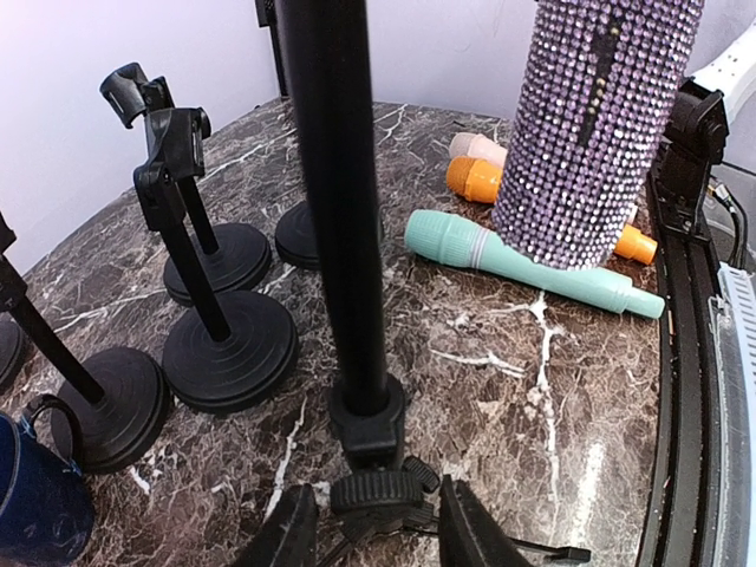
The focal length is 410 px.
Would the blue cup be to the left of the fingers in this picture? Yes or no?
Yes.
To reach where the blue cup sits, must the round-base stand at (225, 377) move closer to the camera or farther from the camera?
Closer.
The blue cup doesn't move, so does the mint green microphone have to travel farther from the camera or closer to the camera to get to it?
Closer.
If the gripper picked up the black stand at (234, 253), would it bring it closer to the camera or farther from the camera to place it at the blue cup?
Closer.
Relative to the black stand at (234, 253), which way is the blue cup in the photo: right or left?
Left.
in this photo, which way does the round-base stand at (225, 377) have to slide to end up at the blue cup: right or left?
Left.
